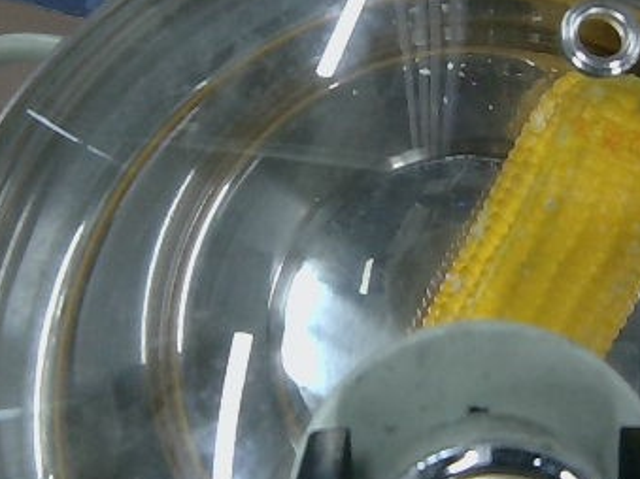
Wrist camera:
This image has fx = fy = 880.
Please tell me the depth of the lid located at (x=187, y=274) as seen from the camera.
(a) 124.2cm
(b) 27.1cm
(c) 45.0cm
(d) 74.8cm
b
Find the distance between the point at (x=416, y=174) and the camera.
(a) 9.2cm
(b) 51.9cm
(c) 16.4cm
(d) 29.2cm
d
The corn located at (x=586, y=198) — depth?
(a) 14.8cm
(b) 22.0cm
(c) 32.6cm
b
Of the point at (x=68, y=159) and the point at (x=378, y=342), which is a longer way from the camera?
(a) the point at (x=68, y=159)
(b) the point at (x=378, y=342)
b
